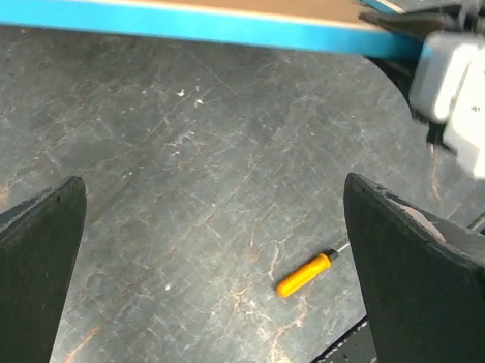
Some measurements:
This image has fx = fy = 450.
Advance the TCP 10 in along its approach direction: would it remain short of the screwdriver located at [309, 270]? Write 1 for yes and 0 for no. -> 0
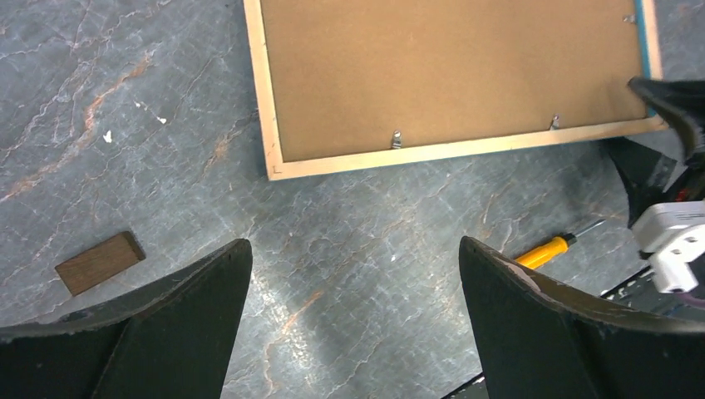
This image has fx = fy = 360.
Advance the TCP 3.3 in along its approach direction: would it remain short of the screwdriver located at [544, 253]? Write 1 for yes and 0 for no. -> 1
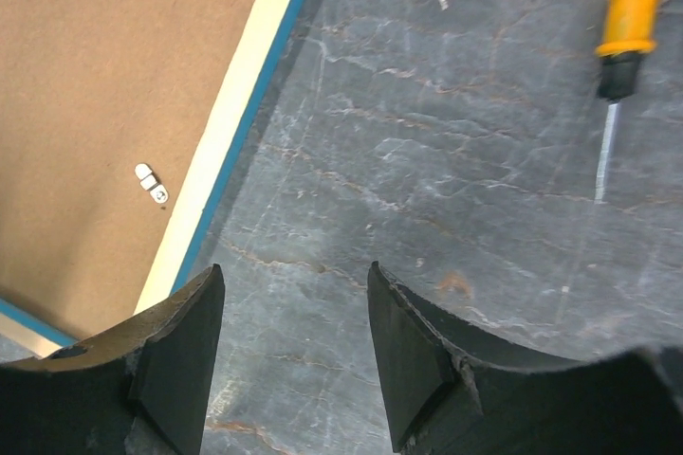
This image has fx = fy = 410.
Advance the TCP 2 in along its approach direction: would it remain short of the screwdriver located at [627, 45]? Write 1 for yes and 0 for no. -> 1
